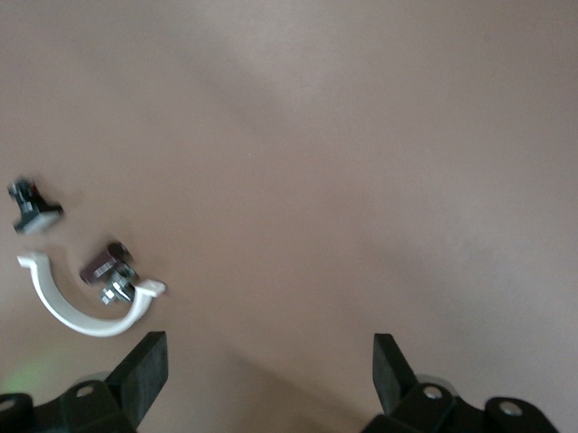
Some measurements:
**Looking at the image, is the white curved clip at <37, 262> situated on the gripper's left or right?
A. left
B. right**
A

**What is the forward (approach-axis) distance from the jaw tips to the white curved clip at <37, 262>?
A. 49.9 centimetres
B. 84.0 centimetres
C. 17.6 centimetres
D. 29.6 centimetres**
D

